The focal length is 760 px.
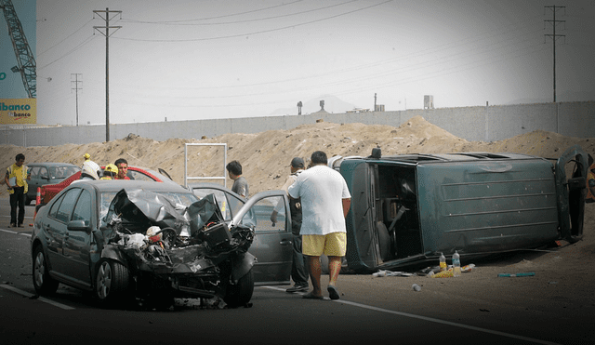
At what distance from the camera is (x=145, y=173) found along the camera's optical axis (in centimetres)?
1808

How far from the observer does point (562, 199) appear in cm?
1308

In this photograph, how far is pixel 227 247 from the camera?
866 cm

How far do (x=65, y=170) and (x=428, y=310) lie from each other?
953 inches

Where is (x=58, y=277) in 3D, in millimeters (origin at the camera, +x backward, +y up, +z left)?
(-9406, -1304, 2972)

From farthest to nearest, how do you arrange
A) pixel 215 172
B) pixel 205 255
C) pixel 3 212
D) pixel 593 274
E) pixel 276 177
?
pixel 215 172, pixel 276 177, pixel 3 212, pixel 593 274, pixel 205 255

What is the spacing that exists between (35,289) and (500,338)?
596 centimetres

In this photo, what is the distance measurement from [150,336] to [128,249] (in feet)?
4.75

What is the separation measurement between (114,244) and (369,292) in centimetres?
372

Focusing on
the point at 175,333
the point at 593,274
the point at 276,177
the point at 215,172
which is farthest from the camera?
the point at 215,172

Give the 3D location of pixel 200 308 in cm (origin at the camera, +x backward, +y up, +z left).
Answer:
(-896, -161, 115)

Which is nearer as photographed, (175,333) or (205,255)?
(175,333)

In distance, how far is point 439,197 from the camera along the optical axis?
463 inches

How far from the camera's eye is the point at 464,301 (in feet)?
31.8

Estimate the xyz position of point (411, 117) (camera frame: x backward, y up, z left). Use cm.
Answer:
(-4903, 355, -737)

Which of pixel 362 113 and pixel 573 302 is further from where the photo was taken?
pixel 362 113

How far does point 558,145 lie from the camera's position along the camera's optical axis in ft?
101

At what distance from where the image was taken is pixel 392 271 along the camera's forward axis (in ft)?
41.9

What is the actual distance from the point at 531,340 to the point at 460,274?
4.80 metres

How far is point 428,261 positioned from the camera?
12570mm

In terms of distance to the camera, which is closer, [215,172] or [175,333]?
[175,333]

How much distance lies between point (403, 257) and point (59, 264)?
599 centimetres

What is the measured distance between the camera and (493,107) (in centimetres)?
4553
